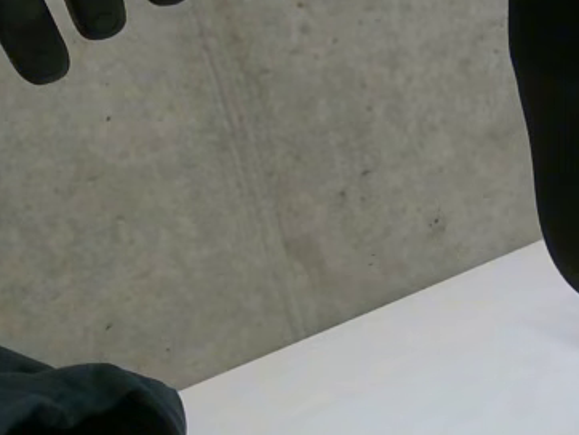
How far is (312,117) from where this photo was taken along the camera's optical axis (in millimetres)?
747

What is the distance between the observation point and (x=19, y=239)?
657 millimetres

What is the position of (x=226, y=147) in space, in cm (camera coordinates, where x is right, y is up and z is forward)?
(-7.2, 8.0, 71.8)

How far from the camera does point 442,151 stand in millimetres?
806

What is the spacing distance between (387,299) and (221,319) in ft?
0.70

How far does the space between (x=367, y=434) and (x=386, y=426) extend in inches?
0.71

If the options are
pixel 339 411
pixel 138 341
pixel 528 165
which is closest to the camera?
pixel 339 411

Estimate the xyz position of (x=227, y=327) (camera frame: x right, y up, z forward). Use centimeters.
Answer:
(-7.2, -12.8, 73.9)

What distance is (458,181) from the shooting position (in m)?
0.82

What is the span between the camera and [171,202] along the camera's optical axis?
70.4 cm

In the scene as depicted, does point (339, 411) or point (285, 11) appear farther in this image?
point (285, 11)

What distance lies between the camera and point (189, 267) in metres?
0.72

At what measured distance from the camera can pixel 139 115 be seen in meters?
0.68

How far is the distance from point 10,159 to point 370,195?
0.41 m

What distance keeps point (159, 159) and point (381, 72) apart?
0.29m

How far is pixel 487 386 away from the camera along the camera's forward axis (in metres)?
0.53

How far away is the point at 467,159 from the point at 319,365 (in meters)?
0.34

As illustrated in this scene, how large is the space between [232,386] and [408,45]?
45.9 centimetres

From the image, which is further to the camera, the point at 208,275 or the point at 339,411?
the point at 208,275

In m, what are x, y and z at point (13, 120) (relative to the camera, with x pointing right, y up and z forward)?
(-0.287, 0.101, 0.644)

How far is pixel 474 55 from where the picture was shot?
2.647 ft

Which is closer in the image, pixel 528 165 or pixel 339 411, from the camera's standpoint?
pixel 339 411

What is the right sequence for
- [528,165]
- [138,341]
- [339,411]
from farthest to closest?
[528,165] > [138,341] > [339,411]
